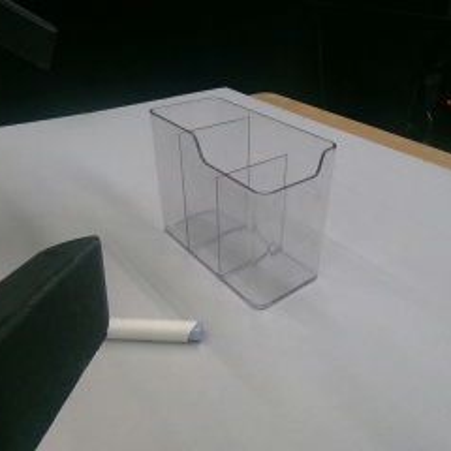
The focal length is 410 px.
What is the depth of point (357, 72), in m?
1.723
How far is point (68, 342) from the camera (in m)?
0.072
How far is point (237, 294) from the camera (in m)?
0.281
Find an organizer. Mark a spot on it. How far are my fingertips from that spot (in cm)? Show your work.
Where the fingertips would meet: at (281, 249), depth ≈ 11.2 cm
Organizer: at (273, 168), depth ≈ 27.4 cm
Ahead = object depth - fingertip depth = 27.4 - 11.2 = 16.2 cm
Right of the fingertips ≈ 0.7 cm
Down from the fingertips ≈ -4.5 cm
Total distance = √(ahead² + right² + down²) = √(16.2² + 0.7² + (-4.5)²) = 16.8 cm
